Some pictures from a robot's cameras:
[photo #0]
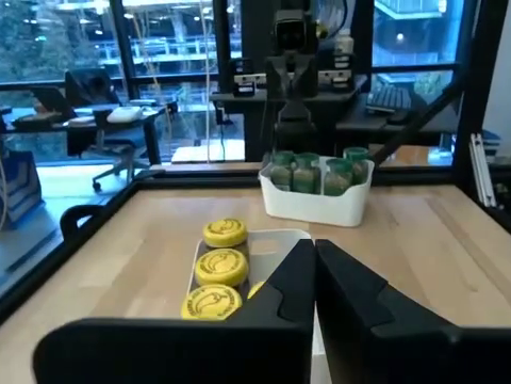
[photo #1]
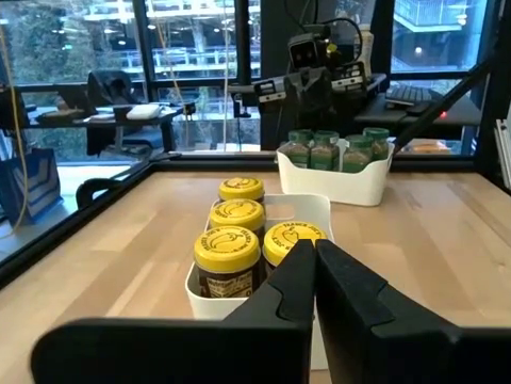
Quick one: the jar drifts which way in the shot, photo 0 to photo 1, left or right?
Left

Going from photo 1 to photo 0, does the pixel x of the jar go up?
Yes

